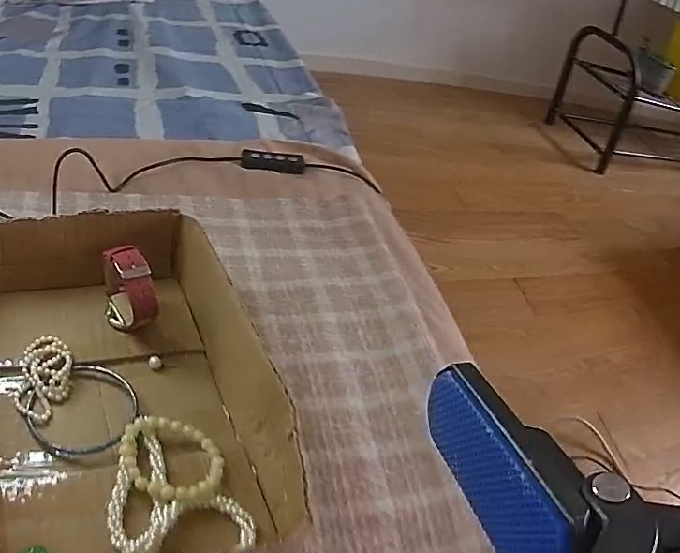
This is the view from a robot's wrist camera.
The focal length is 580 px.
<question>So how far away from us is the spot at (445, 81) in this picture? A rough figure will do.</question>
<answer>1.89 m</answer>
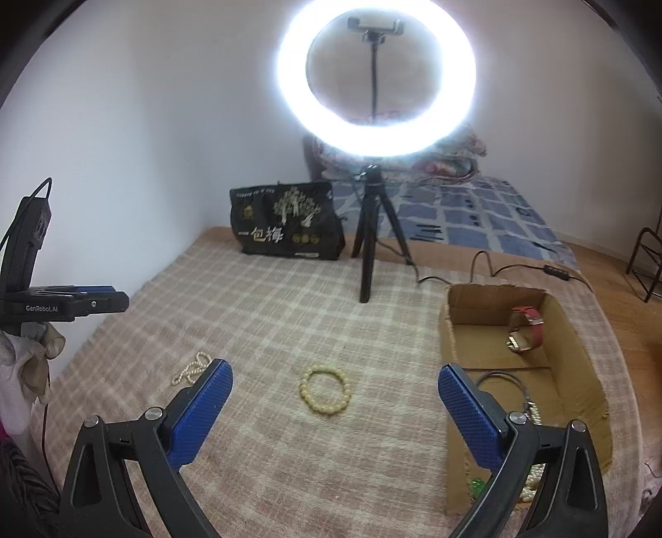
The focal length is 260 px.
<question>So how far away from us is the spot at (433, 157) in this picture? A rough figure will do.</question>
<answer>0.89 m</answer>
